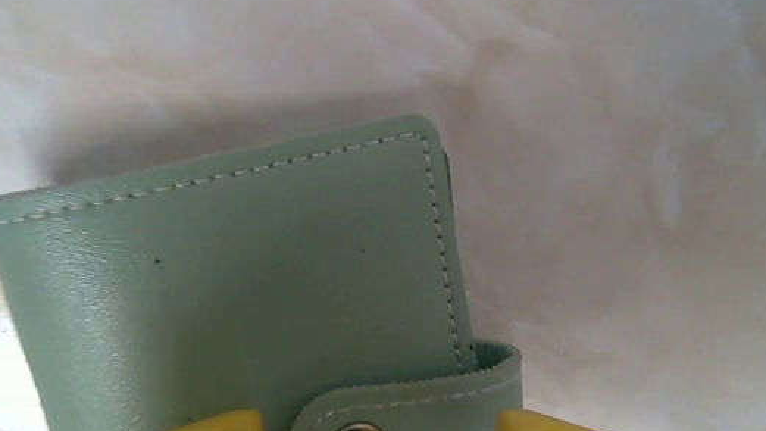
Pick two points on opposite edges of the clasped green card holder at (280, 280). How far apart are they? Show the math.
Physical span ≈ 7.0 cm
Edges: (47, 420), (472, 336)
Apparent span = √((472 − 47)² + (420 − 336)²) = 433 px
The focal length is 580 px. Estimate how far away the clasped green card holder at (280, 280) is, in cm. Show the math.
Depth = focal length × physical span / apparent span = 580 × 7.0 / 433 = 9.4 cm
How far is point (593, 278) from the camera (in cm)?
12.4
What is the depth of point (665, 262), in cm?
12.6
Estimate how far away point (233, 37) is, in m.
0.10
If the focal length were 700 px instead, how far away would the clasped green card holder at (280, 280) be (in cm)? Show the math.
Depth = focal length × physical span / apparent span = 700 × 7.0 / 433 = 11.3 cm
